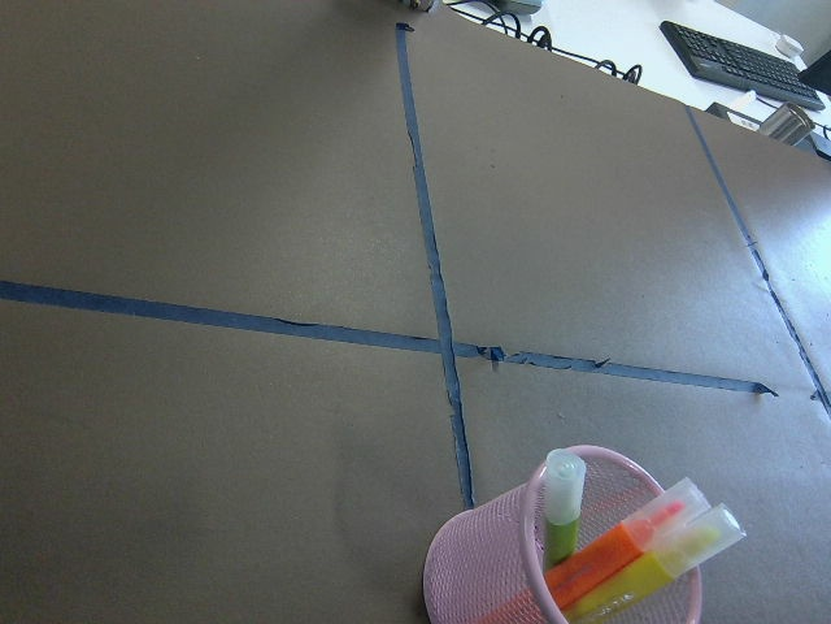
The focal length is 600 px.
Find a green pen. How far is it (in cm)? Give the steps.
Position in the image: (564, 467)
Opposite edges: (544, 509), (579, 509)
Apparent size = 579 - 544 = 35 px
Physical size ≈ 1.4 cm
Depth = focal length · physical size / apparent size = 600 · 1.4 / 35 = 24.0 cm
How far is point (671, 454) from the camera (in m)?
0.431
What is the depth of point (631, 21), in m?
1.095
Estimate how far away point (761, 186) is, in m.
0.730
